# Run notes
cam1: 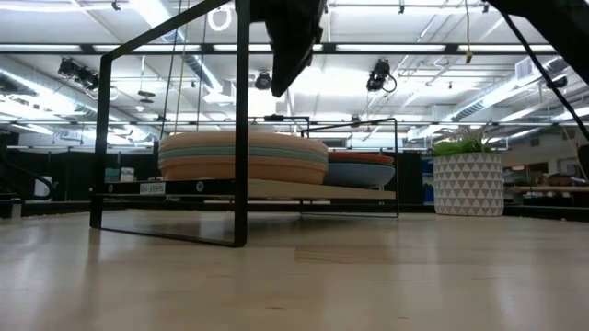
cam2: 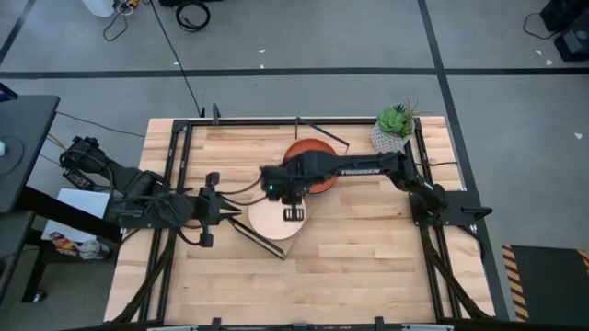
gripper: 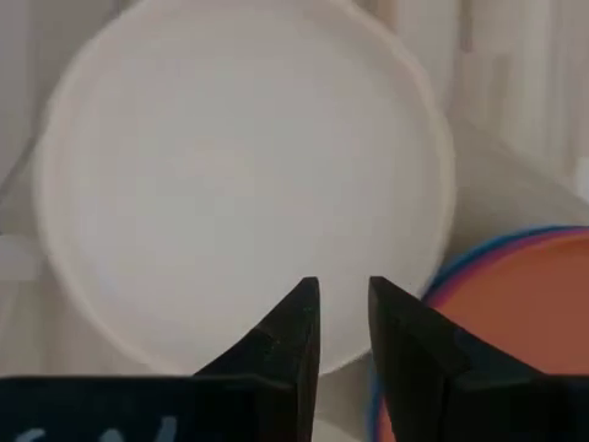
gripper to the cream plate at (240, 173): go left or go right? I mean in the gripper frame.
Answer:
Left
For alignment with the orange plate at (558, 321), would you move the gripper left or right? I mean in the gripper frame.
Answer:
Right
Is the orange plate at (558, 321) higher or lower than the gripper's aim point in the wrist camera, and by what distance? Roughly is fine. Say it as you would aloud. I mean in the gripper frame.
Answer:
Seven centimetres down
